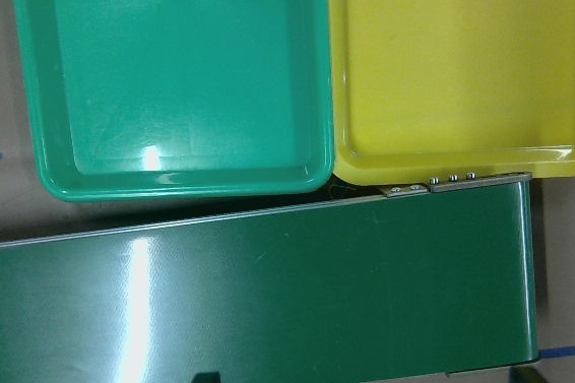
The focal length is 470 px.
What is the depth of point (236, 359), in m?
0.383
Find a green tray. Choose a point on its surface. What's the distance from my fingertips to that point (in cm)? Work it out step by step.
Where the fingertips would meet: pixel (361, 380), depth ≈ 16.0 cm
Green tray: pixel (177, 80), depth ≈ 40.8 cm
Ahead = object depth - fingertip depth = 40.8 - 16.0 = 24.8 cm
Right of the fingertips ≈ -14.1 cm
Down from the fingertips ≈ -17.0 cm
Total distance = sqrt(ahead^2 + right^2 + down^2) = sqrt(24.8^2 + (-14.1)^2 + (-17.0)^2) = 33.2 cm
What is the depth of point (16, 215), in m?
0.429
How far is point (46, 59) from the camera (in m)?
0.393
